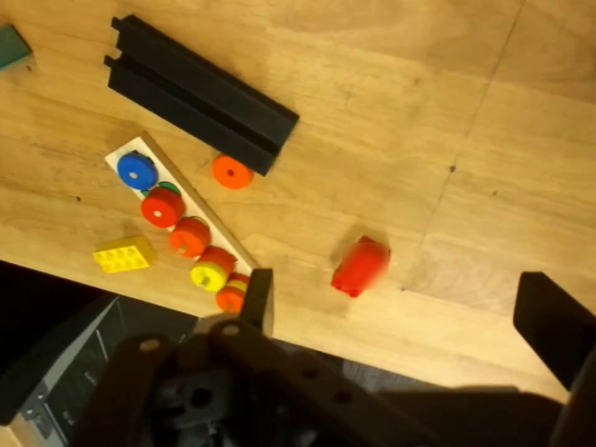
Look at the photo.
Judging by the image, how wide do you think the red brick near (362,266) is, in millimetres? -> 39 mm
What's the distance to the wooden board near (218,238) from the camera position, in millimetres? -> 471 mm
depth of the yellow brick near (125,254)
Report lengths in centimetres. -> 50.3 cm
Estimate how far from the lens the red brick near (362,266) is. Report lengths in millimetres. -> 429 mm
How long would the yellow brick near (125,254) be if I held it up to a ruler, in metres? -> 0.069 m
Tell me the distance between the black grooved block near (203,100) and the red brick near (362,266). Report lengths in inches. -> 8.0 in
